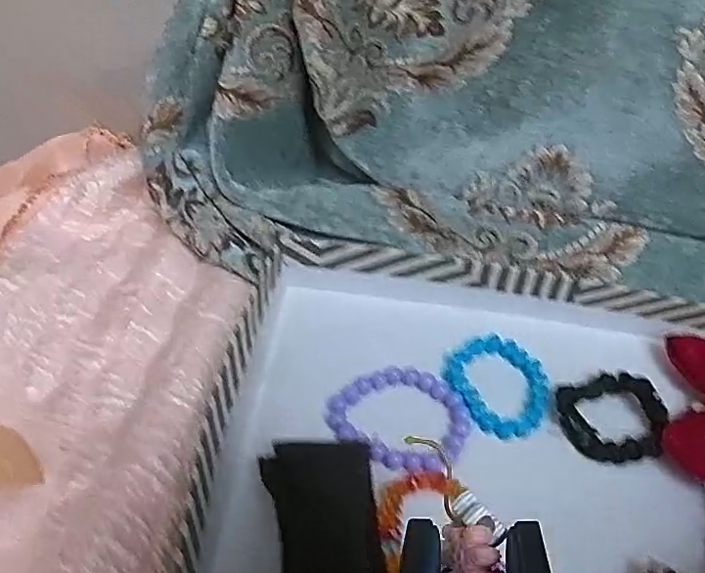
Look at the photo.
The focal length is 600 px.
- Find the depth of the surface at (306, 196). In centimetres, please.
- ~42.8 cm
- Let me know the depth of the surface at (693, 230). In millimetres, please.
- ~399 mm
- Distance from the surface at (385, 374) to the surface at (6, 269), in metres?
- ~0.275 m
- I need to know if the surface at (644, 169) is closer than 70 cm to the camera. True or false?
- true
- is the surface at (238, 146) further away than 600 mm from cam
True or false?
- false
